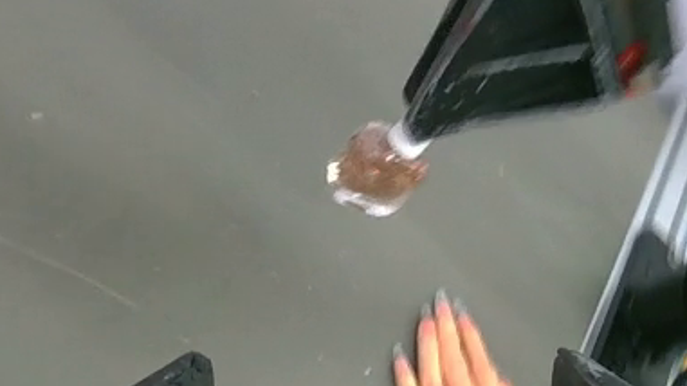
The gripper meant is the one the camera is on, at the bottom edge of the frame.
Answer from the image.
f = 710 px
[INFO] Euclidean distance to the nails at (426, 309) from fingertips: 33 centimeters
